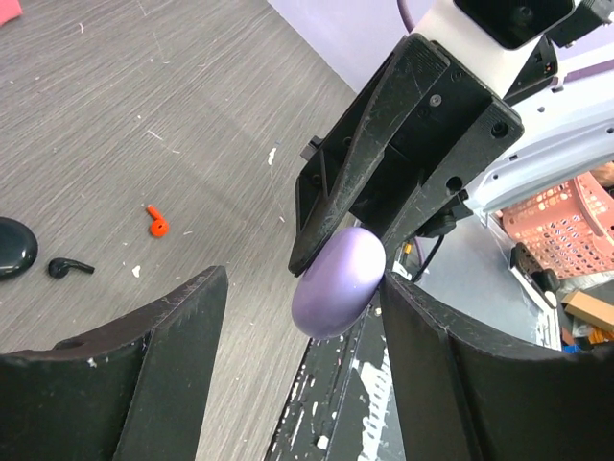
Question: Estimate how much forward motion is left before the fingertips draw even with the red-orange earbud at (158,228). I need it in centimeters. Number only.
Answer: 14.6

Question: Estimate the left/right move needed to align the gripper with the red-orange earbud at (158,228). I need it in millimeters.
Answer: left: 139

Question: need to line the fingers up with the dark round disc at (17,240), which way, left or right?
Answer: left

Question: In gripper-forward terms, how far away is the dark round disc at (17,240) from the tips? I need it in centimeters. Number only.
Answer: 8.5

